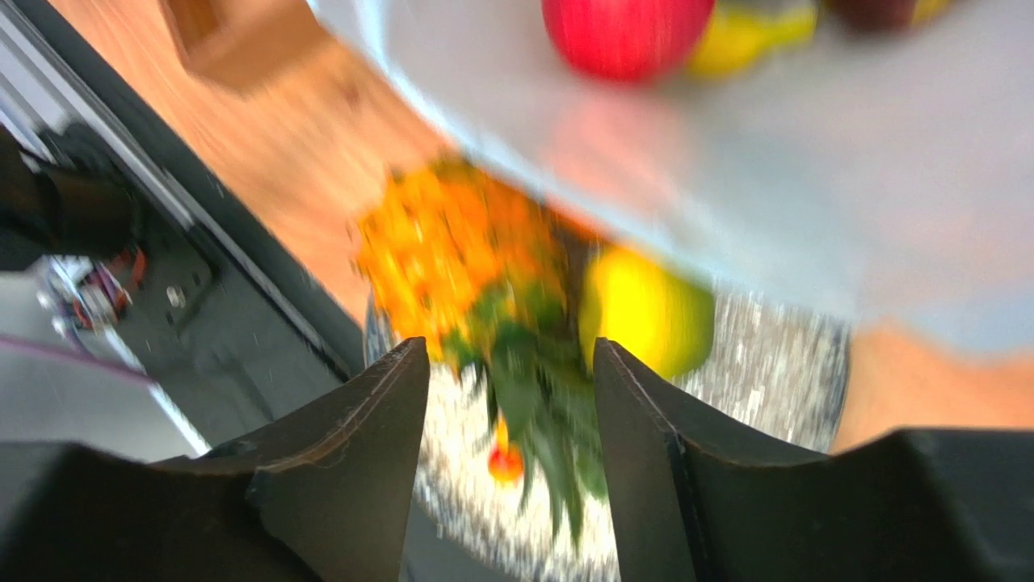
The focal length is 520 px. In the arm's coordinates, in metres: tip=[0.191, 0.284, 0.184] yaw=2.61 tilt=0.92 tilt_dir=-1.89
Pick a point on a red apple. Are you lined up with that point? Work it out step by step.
Red apple: at (623, 39)
Where the gripper would land, going straight down: (570, 327)
Error right in the picture ≈ 0.029 m
Error up in the picture ≈ 0.121 m
Picture right, in the arm's axes = (cos(yaw), sin(yaw)) = (cos(2.61), sin(2.61)) = (-0.862, 0.507)
Picture up, in the arm's axes = (-sin(yaw), cos(yaw)) = (-0.507, -0.862)
Move = error right · picture right + error up · picture up = 0.029 · (-0.862, 0.507) + 0.121 · (-0.507, -0.862) = (-0.086, -0.090) m
Goal = tip + move = (0.191, 0.284) + (-0.086, -0.090) = (0.105, 0.194) m
Length of the move = √((-0.086)² + (-0.090)²) = 0.124 m
Lined up (within 0.02 m)? 0.124 ≥ 0.02, so no
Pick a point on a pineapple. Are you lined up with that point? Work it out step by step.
Pineapple: at (461, 261)
Where the gripper would land, going straight down: (570, 327)
Error right in the picture ≈ -0.041 m
Error up in the picture ≈ 0.030 m
Picture right, in the arm's axes = (cos(yaw), sin(yaw)) = (cos(2.61), sin(2.61)) = (-0.862, 0.507)
Picture up, in the arm's axes = (-sin(yaw), cos(yaw)) = (-0.507, -0.862)
Move = error right · picture right + error up · picture up = -0.041 · (-0.862, 0.507) + 0.030 · (-0.507, -0.862) = (0.020, -0.047) m
Goal = tip + move = (0.191, 0.284) + (0.020, -0.047) = (0.211, 0.237) m
Length of the move = √(0.020² + (-0.047)²) = 0.051 m
Lined up (within 0.02 m)? 0.051 ≥ 0.02, so no
